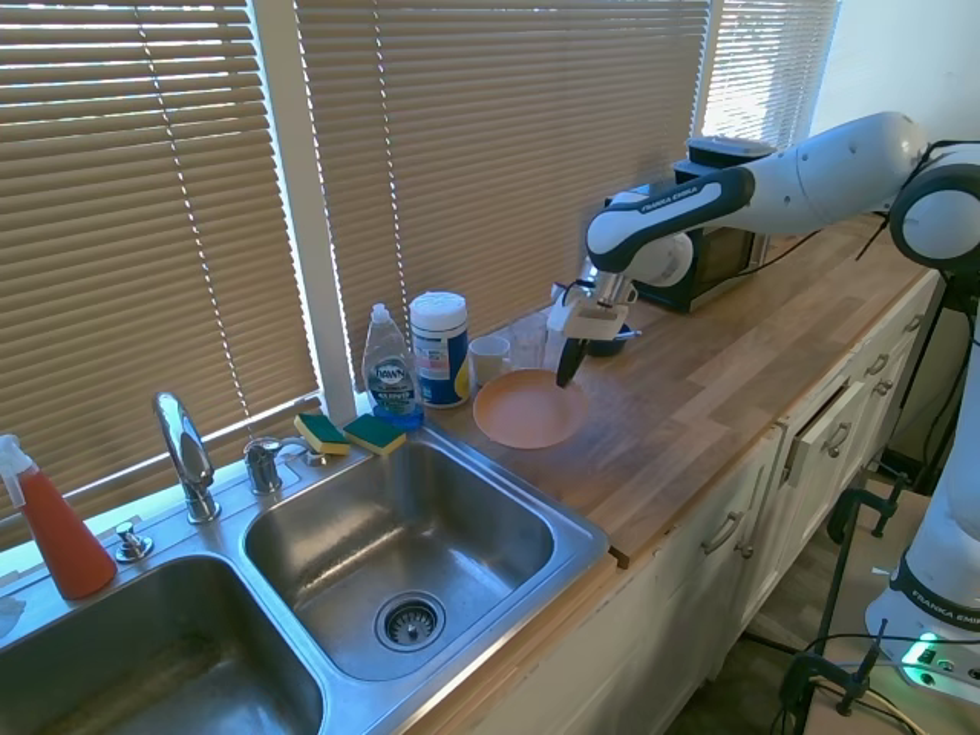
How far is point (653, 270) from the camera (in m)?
0.91
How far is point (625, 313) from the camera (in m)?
1.11
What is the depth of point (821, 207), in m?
0.72
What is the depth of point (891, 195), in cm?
69.5
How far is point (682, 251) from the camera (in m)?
0.92
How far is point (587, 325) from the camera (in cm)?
103.6
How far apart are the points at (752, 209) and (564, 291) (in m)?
0.31
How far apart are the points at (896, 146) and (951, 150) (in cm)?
6.3
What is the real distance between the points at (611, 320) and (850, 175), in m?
0.47
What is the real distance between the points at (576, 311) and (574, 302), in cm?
2.0
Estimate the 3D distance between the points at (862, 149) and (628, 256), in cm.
29.8
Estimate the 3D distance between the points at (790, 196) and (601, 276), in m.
0.33
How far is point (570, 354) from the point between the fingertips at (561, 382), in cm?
6.0
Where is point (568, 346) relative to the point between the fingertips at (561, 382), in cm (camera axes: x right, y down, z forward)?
0.9, -6.2, -3.3
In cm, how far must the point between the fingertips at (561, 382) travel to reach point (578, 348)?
7.3
